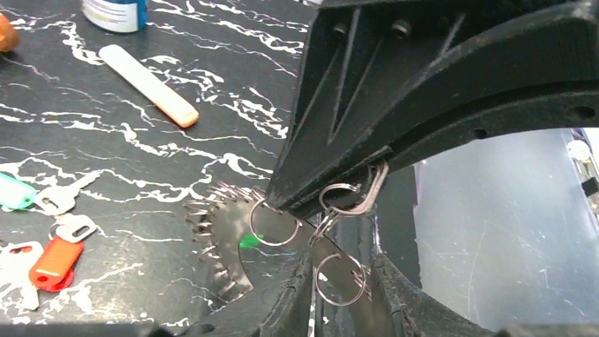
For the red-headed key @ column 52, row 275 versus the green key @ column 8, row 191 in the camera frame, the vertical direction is down.
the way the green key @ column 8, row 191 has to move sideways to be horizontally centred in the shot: right.
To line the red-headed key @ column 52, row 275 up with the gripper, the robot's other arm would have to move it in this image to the right.
